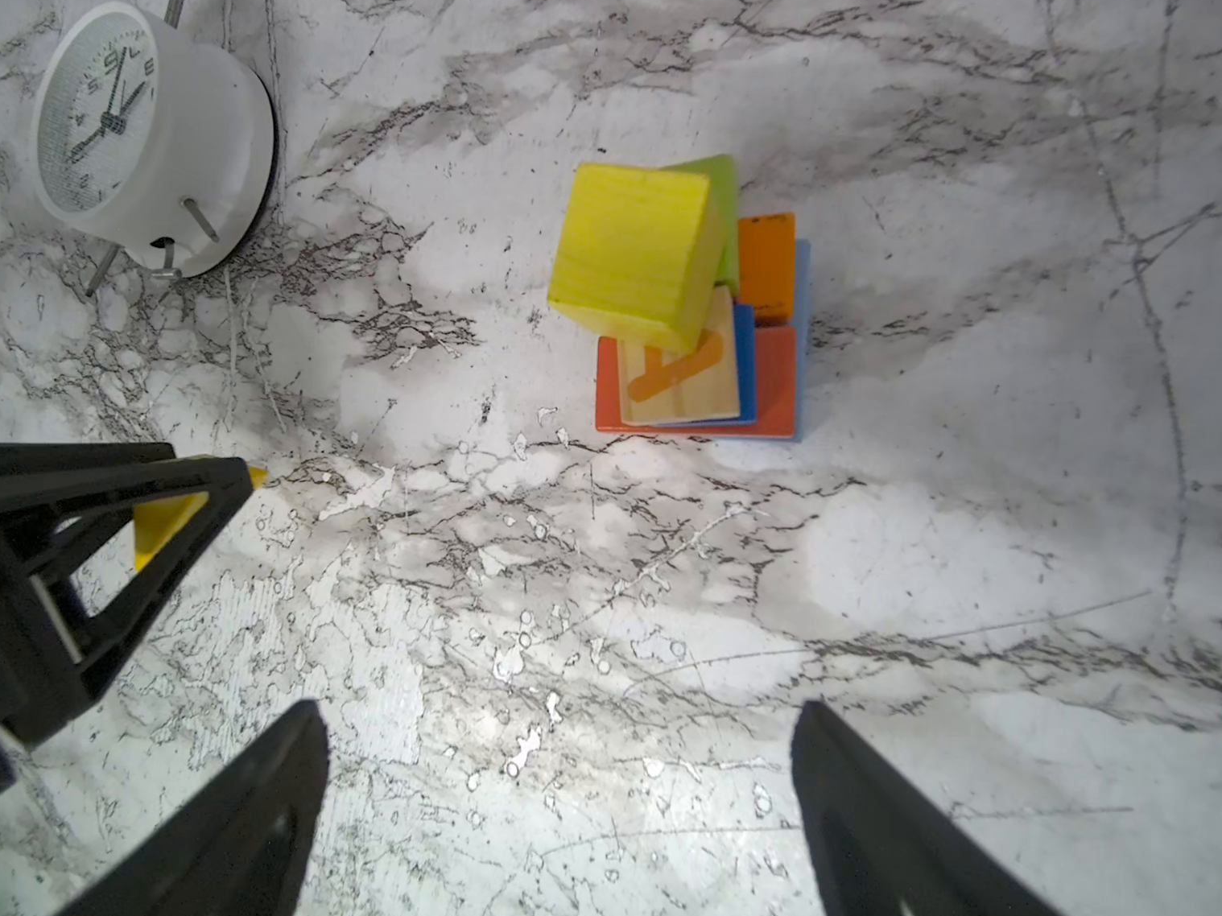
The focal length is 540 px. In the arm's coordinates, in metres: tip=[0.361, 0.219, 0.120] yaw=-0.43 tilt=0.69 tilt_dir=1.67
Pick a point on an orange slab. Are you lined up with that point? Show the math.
Orange slab: pixel (764, 232)
Where the gripper would land if lowered vertically: (671, 612)
Offset right in the picture ≈ 0.037 m
Offset up in the picture ≈ 0.112 m
Picture right, in the arm's axes = (cos(yaw), sin(yaw)) = (cos(-0.43), sin(-0.43)) = (0.909, -0.417)
Picture up, in the arm's axes = (-sin(yaw), cos(yaw)) = (0.417, 0.909)
Move = offset right * picture right + offset up * picture up = 0.037 * (0.909, -0.417) + 0.112 * (0.417, 0.909) = (0.080, 0.086) m
Target = tip + move = (0.361, 0.219) + (0.080, 0.086) = (0.441, 0.305) m
Distance to move = sqrt(0.080^2 + 0.086^2) = 0.117 m
Lined up (within 0.02 m)? 0.117 >= 0.02, so no
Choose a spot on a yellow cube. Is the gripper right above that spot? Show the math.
Yellow cube: pixel (641, 245)
Where the gripper would land if lowered vertically: (671, 612)
Offset right in the picture ≈ 0.013 m (measured parallel to the ground, though from here the point appears left of the landing spot)
Offset up in the picture ≈ 0.087 m
Picture right, in the arm's axes = (cos(yaw), sin(yaw)) = (cos(-0.43), sin(-0.43)) = (0.909, -0.417)
Picture up, in the arm's axes = (-sin(yaw), cos(yaw)) = (0.417, 0.909)
Move = offset right * picture right + offset up * picture up = 0.013 * (0.909, -0.417) + 0.087 * (0.417, 0.909) = (0.048, 0.074) m
Target = tip + move = (0.361, 0.219) + (0.048, 0.074) = (0.409, 0.293) m
Distance to move = sqrt(0.048^2 + 0.074^2) = 0.088 m
Lined up (within 0.02 m)? 0.088 >= 0.02, so no
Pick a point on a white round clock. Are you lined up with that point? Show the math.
White round clock: pixel (152, 121)
Where the gripper would land if lowered vertically: (671, 612)
Offset right in the picture ≈ -0.207 m
Offset up in the picture ≈ 0.191 m
Picture right, in the arm's axes = (cos(yaw), sin(yaw)) = (cos(-0.43), sin(-0.43)) = (0.909, -0.417)
Picture up, in the arm's axes = (-sin(yaw), cos(yaw)) = (0.417, 0.909)
Move = offset right * picture right + offset up * picture up = -0.207 * (0.909, -0.417) + 0.191 * (0.417, 0.909) = (-0.109, 0.260) m
Target = tip + move = (0.361, 0.219) + (-0.109, 0.260) = (0.252, 0.479) m
Distance to move = sqrt((-0.109)^2 + 0.260^2) = 0.282 m
Lined up (within 0.02 m)? 0.282 >= 0.02, so no
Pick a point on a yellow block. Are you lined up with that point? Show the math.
Yellow block: pixel (158, 527)
Where the gripper would land if lowered vertically: (671, 612)
Offset right in the picture ≈ -0.167 m
Offset up in the picture ≈ 0.029 m
Picture right, in the arm's axes = (cos(yaw), sin(yaw)) = (cos(-0.43), sin(-0.43)) = (0.909, -0.417)
Picture up, in the arm's axes = (-sin(yaw), cos(yaw)) = (0.417, 0.909)
Move = offset right * picture right + offset up * picture up = -0.167 * (0.909, -0.417) + 0.029 * (0.417, 0.909) = (-0.140, 0.096) m
Target = tip + move = (0.361, 0.219) + (-0.140, 0.096) = (0.221, 0.315) m
Distance to move = sqrt((-0.140)^2 + 0.096^2) = 0.170 m
Lined up (within 0.02 m)? 0.170 >= 0.02, so no
